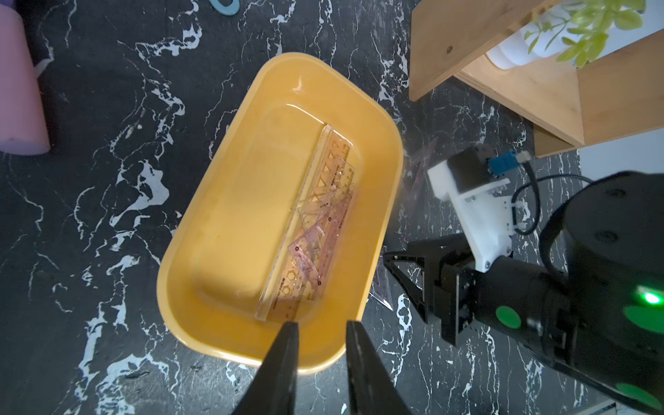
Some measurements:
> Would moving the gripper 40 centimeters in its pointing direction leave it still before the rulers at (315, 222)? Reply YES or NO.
NO
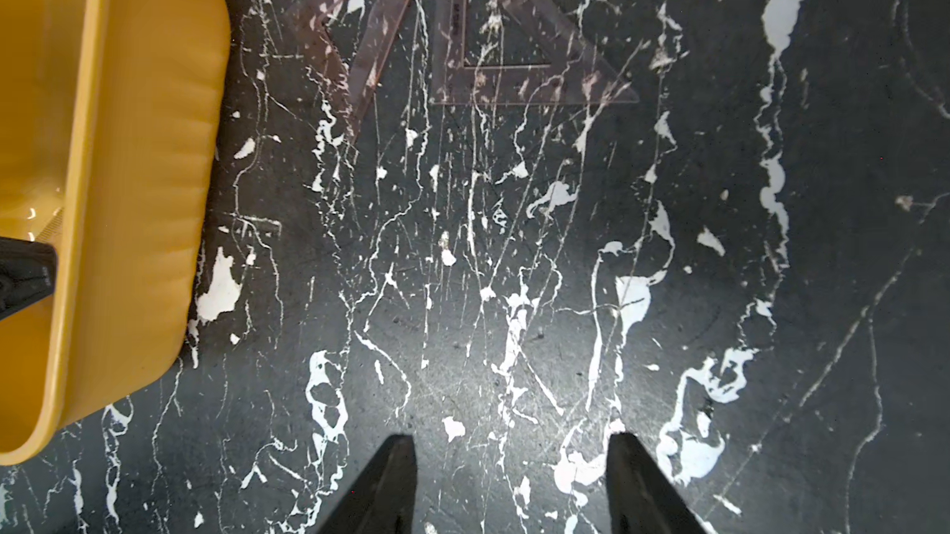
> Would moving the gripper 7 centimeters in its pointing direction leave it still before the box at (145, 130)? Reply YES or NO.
YES
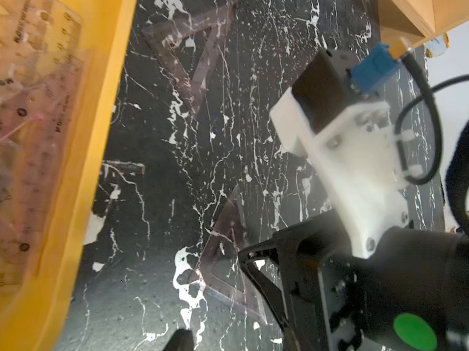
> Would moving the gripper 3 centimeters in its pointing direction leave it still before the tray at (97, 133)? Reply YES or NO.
YES
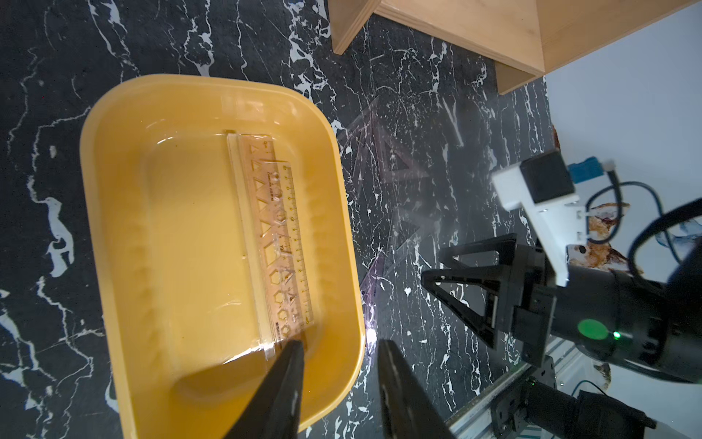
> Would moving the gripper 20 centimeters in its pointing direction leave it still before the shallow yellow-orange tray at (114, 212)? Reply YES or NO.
NO
